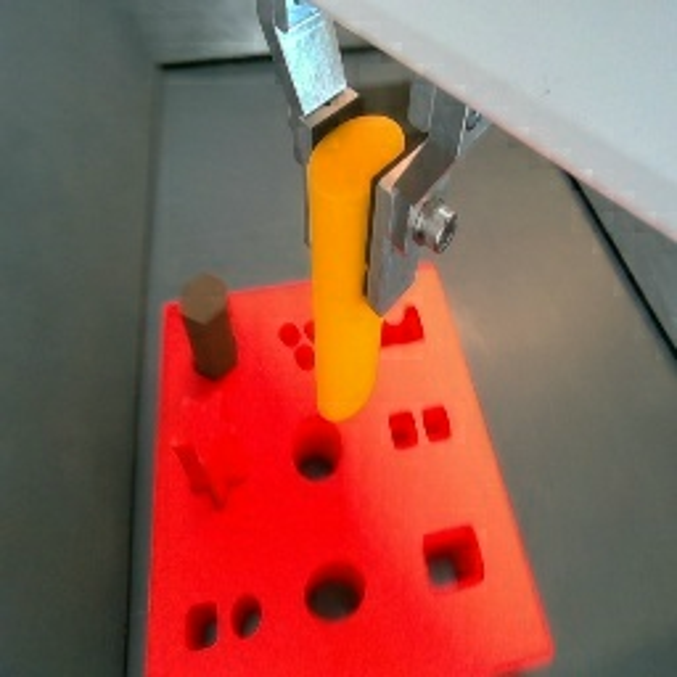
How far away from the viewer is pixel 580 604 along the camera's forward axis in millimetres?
295

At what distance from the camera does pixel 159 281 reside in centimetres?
40.6

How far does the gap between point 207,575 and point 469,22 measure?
0.25 metres

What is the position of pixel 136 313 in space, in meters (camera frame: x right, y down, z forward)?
(-0.178, -0.019, 0.378)

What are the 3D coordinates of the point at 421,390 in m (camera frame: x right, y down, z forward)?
(0.068, 0.027, 0.309)

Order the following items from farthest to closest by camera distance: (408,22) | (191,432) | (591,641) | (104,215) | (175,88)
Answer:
(175,88) > (104,215) > (591,641) > (191,432) > (408,22)

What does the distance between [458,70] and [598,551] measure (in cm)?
33.9

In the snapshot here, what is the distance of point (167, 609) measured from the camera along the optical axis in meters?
0.24

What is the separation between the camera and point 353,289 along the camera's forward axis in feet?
0.43

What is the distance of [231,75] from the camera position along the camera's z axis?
570 millimetres

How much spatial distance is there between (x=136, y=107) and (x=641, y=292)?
585 millimetres

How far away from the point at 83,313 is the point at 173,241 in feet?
0.39

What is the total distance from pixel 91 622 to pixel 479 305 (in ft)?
1.22

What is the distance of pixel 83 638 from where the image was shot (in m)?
0.25

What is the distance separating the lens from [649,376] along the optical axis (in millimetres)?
383

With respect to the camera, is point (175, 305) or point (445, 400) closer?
point (445, 400)

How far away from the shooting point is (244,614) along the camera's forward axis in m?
0.25

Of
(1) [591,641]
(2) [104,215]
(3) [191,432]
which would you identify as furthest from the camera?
(2) [104,215]

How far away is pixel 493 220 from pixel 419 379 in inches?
8.99

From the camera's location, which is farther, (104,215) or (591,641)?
(104,215)

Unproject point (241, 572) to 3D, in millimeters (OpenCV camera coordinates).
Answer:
(-54, 105, 249)

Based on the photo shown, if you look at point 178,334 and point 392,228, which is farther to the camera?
point 178,334

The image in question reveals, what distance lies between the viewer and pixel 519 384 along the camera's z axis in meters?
0.37
